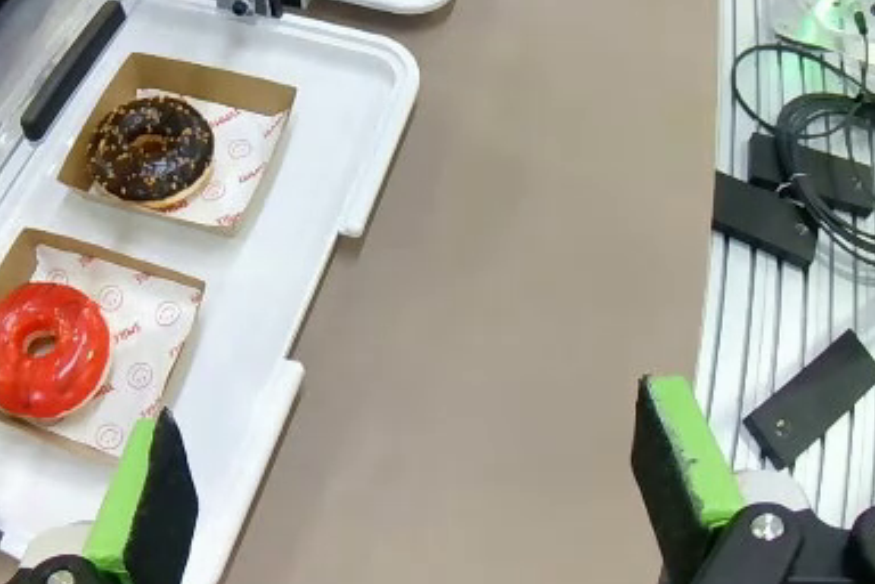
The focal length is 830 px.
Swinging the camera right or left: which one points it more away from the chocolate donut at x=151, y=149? right
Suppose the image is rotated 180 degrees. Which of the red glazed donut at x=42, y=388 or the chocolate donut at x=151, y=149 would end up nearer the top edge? the red glazed donut
